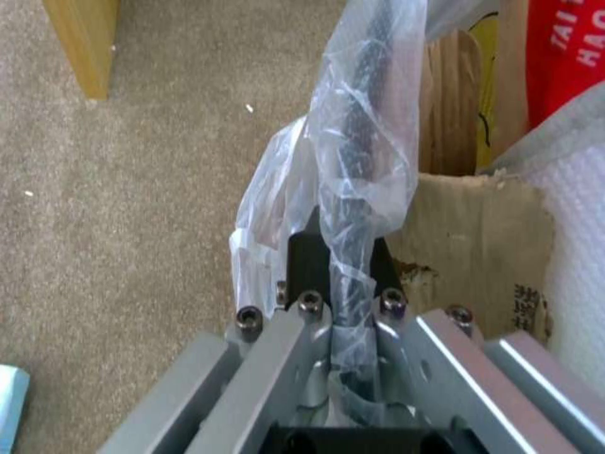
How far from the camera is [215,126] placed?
408 millimetres

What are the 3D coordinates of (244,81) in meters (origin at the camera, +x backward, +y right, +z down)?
(-0.440, -0.083, -0.157)

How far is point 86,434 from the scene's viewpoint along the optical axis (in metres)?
0.285

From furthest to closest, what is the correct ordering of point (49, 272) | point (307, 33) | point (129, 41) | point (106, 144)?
1. point (307, 33)
2. point (129, 41)
3. point (106, 144)
4. point (49, 272)

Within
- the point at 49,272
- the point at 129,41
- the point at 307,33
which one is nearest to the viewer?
the point at 49,272

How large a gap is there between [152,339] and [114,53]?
11.62 inches

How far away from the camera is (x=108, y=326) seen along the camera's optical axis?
31.4 cm

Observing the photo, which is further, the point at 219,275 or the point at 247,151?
the point at 247,151

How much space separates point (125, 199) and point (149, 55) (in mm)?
166

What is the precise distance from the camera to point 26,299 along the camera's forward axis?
0.306m

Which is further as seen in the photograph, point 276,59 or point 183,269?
point 276,59

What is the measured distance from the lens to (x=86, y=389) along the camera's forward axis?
29.4cm

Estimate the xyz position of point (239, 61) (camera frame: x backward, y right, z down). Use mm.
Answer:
(-448, -93, -182)

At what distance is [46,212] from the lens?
33.4 centimetres

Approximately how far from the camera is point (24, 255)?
12.49 inches

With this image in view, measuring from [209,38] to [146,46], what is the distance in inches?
3.41

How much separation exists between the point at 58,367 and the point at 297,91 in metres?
0.376

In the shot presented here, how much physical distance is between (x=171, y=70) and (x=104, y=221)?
18.0cm

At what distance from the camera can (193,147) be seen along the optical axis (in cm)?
39.3

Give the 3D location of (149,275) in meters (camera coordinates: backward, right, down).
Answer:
(-0.336, -0.169, 0.039)

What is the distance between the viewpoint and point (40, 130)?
36.0 cm

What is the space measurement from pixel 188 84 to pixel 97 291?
0.227 meters

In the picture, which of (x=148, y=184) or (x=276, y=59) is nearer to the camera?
(x=148, y=184)
